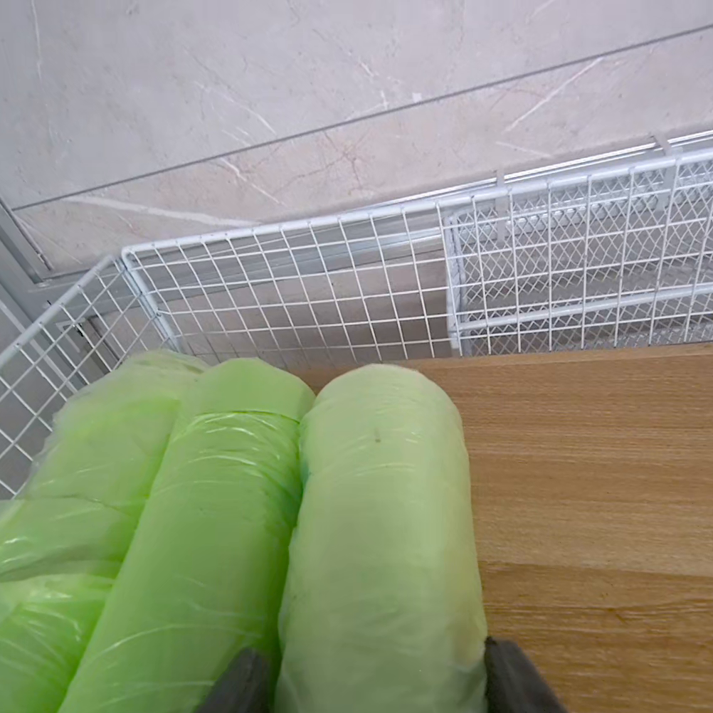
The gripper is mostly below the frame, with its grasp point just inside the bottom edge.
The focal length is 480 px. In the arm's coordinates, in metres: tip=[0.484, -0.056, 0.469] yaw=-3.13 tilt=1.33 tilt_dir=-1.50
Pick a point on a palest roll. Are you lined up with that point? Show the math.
Palest roll: pixel (380, 530)
Going straight down, the gripper lands at: (375, 676)
Offset right in the picture ≈ 0.004 m
Offset up in the picture ≈ 0.022 m
Picture right, in the arm's axes = (cos(yaw), sin(yaw)) = (cos(-3.13), sin(-3.13)) = (-1.000, -0.012)
Picture up, in the arm's axes = (-sin(yaw), cos(yaw)) = (0.012, -1.000)
Move = offset right × picture right + offset up × picture up = 0.004 × (-1.000, -0.012) + 0.022 × (0.012, -1.000) = (-0.004, -0.022) m
New position = tip + move = (0.484, -0.056) + (-0.004, -0.022) = (0.480, -0.078) m
Length of the move = √((-0.004)² + (-0.022)²) = 0.022 m
Lined up (within 0.02 m)? 0.022 ≥ 0.02, so no
